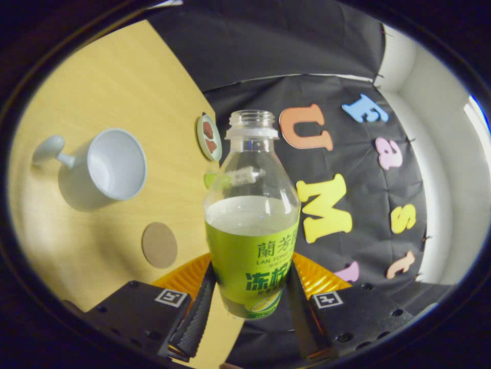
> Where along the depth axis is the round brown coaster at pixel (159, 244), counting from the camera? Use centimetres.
approx. 28.8 centimetres
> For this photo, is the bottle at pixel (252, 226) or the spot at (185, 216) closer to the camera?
the bottle at pixel (252, 226)
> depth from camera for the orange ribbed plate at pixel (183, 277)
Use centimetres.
approx. 9.2 centimetres
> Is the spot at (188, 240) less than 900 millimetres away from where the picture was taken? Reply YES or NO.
YES
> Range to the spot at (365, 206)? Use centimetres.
approx. 70.9 centimetres
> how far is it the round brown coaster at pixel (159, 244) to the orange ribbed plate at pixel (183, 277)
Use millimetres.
approx. 249 millimetres
